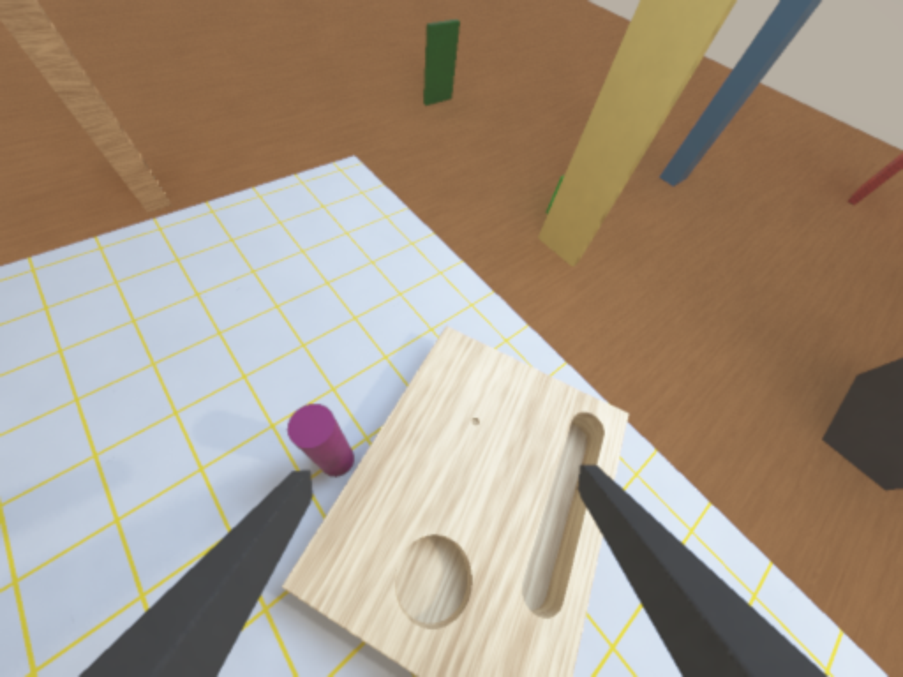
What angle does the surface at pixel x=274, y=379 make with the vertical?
90°
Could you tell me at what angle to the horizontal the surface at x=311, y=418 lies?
0°
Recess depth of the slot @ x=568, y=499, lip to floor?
0.02 meters
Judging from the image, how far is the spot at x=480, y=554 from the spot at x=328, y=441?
0.09 meters
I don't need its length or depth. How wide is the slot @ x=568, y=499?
0.02 meters
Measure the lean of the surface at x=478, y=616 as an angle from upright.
90°
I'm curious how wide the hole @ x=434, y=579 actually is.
0.03 meters
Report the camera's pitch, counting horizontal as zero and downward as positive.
58°
